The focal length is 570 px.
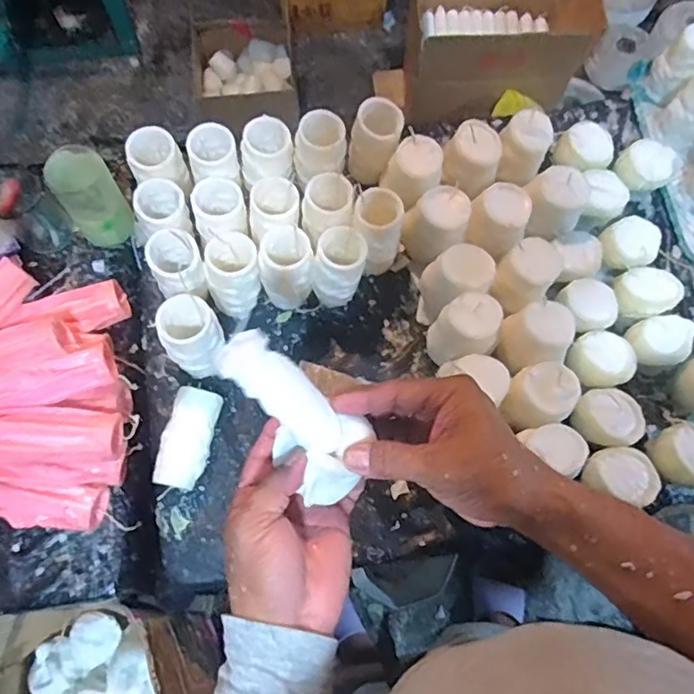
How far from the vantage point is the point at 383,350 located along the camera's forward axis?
73.7 centimetres

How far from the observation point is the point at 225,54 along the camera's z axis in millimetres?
1520

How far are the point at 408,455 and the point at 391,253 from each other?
40.2cm

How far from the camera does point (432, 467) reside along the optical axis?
369 millimetres

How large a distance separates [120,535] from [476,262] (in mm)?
514

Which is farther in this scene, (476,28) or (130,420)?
(476,28)

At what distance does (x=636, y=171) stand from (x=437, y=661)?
67.1 centimetres

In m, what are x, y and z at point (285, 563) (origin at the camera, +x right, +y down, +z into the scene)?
(-0.037, 0.132, 0.348)

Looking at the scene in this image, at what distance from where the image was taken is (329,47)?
1.731 m

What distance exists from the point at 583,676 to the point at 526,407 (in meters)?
0.361

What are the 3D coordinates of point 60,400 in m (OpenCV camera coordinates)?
(-0.314, 0.059, 0.627)

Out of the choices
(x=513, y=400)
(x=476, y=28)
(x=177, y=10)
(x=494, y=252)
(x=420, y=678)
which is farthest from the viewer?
(x=177, y=10)

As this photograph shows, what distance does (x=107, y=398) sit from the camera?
2.122 ft

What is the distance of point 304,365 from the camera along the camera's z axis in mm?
724

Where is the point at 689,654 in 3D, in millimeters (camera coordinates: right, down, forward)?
(201, 181, 336)

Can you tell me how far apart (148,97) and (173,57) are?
156mm

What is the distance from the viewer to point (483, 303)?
64.6cm

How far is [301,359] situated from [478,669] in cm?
45.7

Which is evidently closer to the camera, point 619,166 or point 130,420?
point 130,420

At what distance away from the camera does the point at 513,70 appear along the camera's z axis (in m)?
1.262

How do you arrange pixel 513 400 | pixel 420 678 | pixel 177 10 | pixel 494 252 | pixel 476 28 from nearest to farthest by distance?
pixel 420 678 < pixel 513 400 < pixel 494 252 < pixel 476 28 < pixel 177 10

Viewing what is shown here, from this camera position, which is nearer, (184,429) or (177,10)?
(184,429)

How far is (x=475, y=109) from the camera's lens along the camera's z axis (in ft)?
4.341
